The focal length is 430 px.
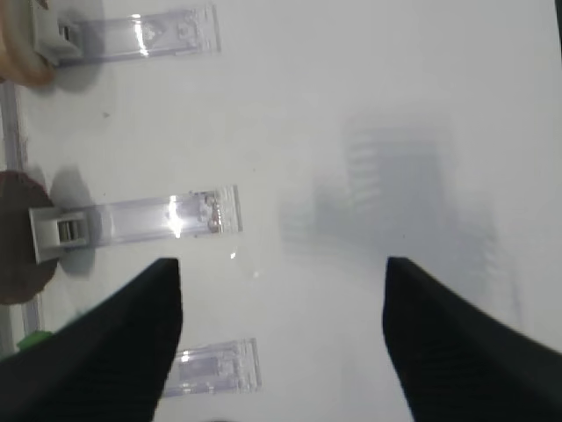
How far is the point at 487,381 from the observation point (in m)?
0.07

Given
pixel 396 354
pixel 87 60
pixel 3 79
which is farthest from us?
pixel 87 60

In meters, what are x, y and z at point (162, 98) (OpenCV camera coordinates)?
(-0.097, -0.079, 0.345)

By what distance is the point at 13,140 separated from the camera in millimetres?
345

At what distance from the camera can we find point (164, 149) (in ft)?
1.13

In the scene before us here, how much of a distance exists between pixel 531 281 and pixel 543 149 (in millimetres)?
106

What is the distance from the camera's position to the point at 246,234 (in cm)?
34.6

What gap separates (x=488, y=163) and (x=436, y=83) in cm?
7.6

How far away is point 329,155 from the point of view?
34.5 cm

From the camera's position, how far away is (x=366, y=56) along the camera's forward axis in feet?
1.13

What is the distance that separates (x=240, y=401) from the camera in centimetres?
34.6

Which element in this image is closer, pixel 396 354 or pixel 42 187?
pixel 396 354

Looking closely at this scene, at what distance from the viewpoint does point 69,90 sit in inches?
13.59

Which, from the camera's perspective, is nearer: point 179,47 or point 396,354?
point 396,354

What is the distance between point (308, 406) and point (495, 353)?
0.31 metres

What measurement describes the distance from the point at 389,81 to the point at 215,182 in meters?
0.16

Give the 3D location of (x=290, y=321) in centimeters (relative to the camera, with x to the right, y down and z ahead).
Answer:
(0.5, 10.0, 34.6)

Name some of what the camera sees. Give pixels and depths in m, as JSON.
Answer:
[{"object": "patty holder", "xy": [140, 221], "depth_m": 0.346}]
